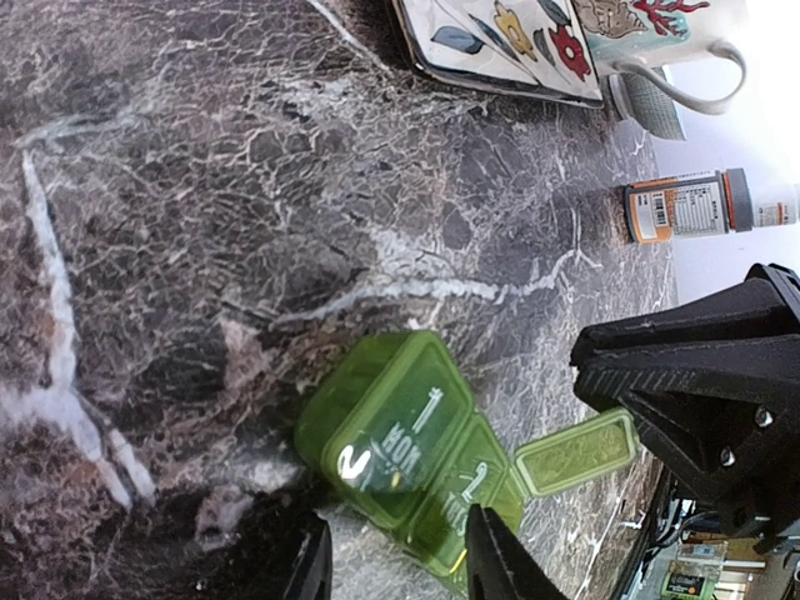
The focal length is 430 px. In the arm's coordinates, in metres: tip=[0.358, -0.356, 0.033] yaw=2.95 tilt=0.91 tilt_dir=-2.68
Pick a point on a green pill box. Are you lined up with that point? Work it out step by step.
Green pill box: at (393, 430)
Where the gripper would land if lowered vertically: (399, 528)
Error right in the image ≈ -0.009 m
Error up in the image ≈ 0.027 m
Image right, in the arm's axes = (cos(yaw), sin(yaw)) = (cos(2.95), sin(2.95)) = (-0.982, 0.190)
Image up, in the arm's axes = (-sin(yaw), cos(yaw)) = (-0.190, -0.982)
Move = error right · image right + error up · image up = -0.009 · (-0.982, 0.190) + 0.027 · (-0.190, -0.982) = (0.004, -0.028) m
Target = tip + move = (0.358, -0.356) + (0.004, -0.028) = (0.362, -0.384) m
Distance to move = √(0.004² + (-0.028)²) = 0.028 m
Lined up (within 0.02 m)? 0.028 ≥ 0.02, so no
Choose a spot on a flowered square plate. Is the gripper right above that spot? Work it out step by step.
Flowered square plate: at (504, 46)
Where the gripper would land if lowered vertically: (399, 528)
Error right in the image ≈ 0.070 m
Error up in the image ≈ 0.165 m
Image right, in the arm's axes = (cos(yaw), sin(yaw)) = (cos(2.95), sin(2.95)) = (-0.982, 0.190)
Image up, in the arm's axes = (-sin(yaw), cos(yaw)) = (-0.190, -0.982)
Move = error right · image right + error up · image up = 0.070 · (-0.982, 0.190) + 0.165 · (-0.190, -0.982) = (-0.100, -0.149) m
Target = tip + move = (0.358, -0.356) + (-0.100, -0.149) = (0.258, -0.505) m
Distance to move = √((-0.100)² + (-0.149)²) = 0.179 m
Lined up (within 0.02 m)? 0.179 ≥ 0.02, so no
